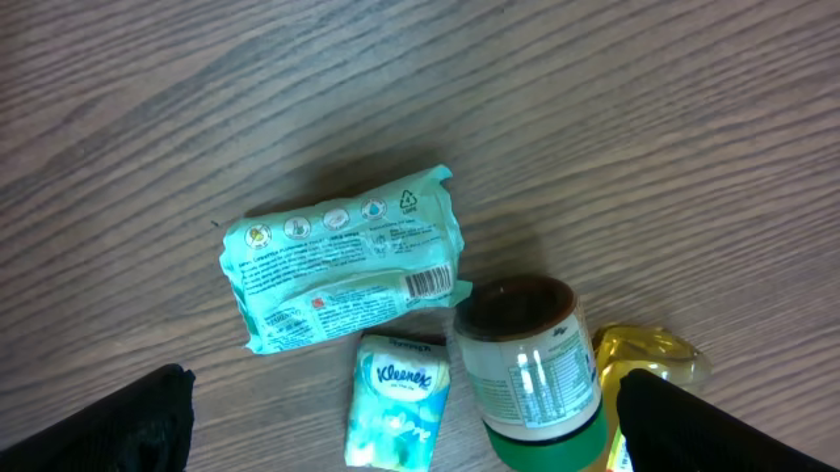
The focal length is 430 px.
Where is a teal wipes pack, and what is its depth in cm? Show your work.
Location: (400, 379)
Endpoints: (354, 399), (442, 410)
Apparent span = √((442 − 354)² + (410 − 399)²) = 89 px
Real span ≈ 5.0 cm
Distance = focal length × real span ÷ apparent span = 430 × 5.0 ÷ 89 = 24.2 cm
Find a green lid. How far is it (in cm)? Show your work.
Location: (587, 446)
Endpoints: (498, 453), (607, 435)
Apparent span = √((607 − 498)² + (453 − 435)²) = 110 px
Real span ≈ 5.7 cm
Distance = focal length × real span ÷ apparent span = 430 × 5.7 ÷ 110 = 22.3 cm
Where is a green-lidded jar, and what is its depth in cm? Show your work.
Location: (520, 325)
Endpoints: (474, 391), (594, 361)
Apparent span = √((594 − 474)² + (391 − 361)²) = 124 px
Real span ≈ 6.0 cm
Distance = focal length × real span ÷ apparent span = 430 × 6.0 ÷ 124 = 20.8 cm
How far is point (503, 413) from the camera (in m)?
0.208
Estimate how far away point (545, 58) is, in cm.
22.3
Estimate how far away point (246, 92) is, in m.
0.214
